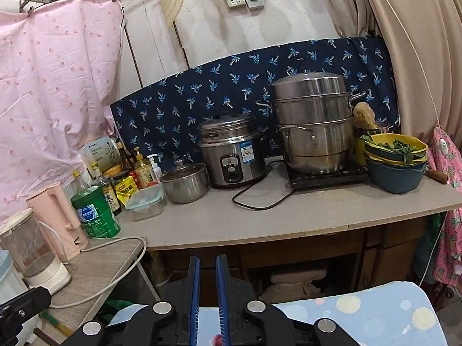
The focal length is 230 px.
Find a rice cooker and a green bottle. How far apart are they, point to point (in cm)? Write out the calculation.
Rice cooker: pixel (228, 143), depth ≈ 78.2 cm
Green bottle: pixel (96, 216), depth ≈ 71.1 cm
Gap across the image ≈ 52.1 cm
Depth gap = 78.2 - 71.1 = 7.1 cm
Distance = √(gap across the image² + depth gap²) = √(52.1² + 7.1²) = 52.6 cm
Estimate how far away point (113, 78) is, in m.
1.034
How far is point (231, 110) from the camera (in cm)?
97.7
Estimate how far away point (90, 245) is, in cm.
69.7
